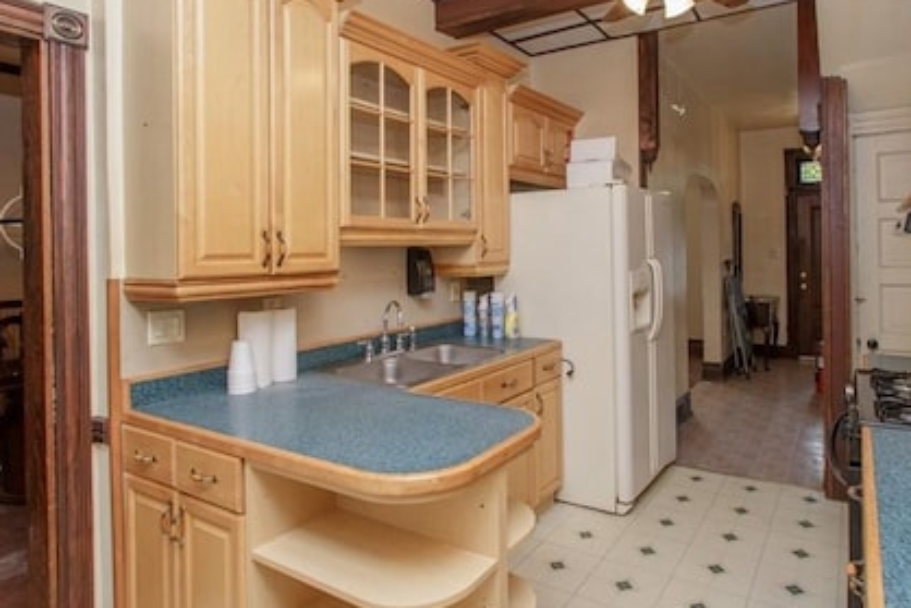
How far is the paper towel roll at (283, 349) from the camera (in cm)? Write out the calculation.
Endpoints: (285, 307), (285, 382)
True size ≈ 29.3 cm
Apparent size = 382 - 307 = 75 px
Focal length ≈ 580 px
Distance from the camera = focal length × true size / apparent size = 580 × 29.3 / 75 = 226.6 cm
